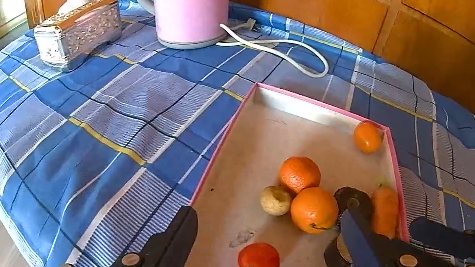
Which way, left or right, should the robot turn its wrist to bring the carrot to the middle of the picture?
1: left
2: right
2: right
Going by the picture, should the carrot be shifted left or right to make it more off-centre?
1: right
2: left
1: right
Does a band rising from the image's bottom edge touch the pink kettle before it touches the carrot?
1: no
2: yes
1: no
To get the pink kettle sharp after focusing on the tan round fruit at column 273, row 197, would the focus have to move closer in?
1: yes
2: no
2: no
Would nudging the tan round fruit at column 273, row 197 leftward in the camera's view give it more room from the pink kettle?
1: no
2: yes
1: no
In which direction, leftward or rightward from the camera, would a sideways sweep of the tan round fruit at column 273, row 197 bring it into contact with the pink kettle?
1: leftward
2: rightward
1: leftward
